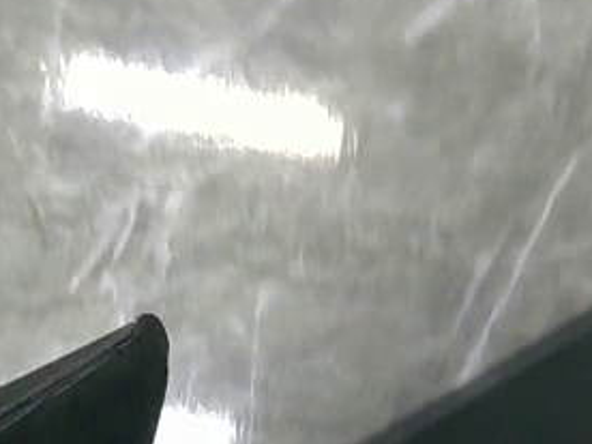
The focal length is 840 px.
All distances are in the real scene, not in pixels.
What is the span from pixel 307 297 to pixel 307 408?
0.041 metres

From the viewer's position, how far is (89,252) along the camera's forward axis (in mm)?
315

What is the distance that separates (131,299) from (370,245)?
0.288 feet

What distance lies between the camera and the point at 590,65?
1.008ft

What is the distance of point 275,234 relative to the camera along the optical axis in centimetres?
31.2

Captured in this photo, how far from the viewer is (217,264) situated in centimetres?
31.3

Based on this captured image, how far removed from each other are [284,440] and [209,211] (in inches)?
3.49

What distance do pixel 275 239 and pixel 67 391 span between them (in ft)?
0.648

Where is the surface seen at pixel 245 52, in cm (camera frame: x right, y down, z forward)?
(-1.7, -6.1, 31.2)

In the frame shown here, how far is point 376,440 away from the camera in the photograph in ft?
0.987

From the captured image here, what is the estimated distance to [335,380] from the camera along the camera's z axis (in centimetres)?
31.2

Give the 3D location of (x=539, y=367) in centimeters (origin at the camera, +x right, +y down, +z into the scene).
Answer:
(8.5, 5.1, 28.3)

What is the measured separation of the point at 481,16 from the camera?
0.309 metres

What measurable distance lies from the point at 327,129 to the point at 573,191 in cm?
9.6

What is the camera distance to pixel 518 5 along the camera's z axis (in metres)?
0.308

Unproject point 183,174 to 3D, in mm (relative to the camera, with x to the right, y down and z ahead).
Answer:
(-39, -17, 314)

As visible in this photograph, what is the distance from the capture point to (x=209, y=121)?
1.027 ft

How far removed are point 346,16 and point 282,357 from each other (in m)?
0.127
